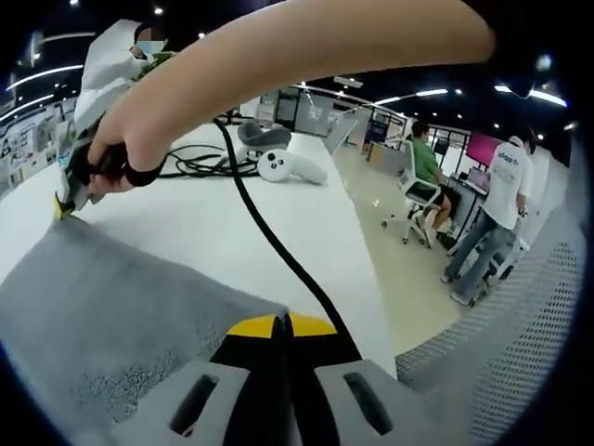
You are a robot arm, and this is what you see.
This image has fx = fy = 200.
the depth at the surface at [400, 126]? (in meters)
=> 4.985 m
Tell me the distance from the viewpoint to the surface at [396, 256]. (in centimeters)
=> 160.1 cm
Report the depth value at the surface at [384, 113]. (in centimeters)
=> 498.4 cm
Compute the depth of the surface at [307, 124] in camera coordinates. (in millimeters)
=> 5530 mm
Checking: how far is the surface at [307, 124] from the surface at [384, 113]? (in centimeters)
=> 255.0 cm
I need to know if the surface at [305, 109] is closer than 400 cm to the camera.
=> no
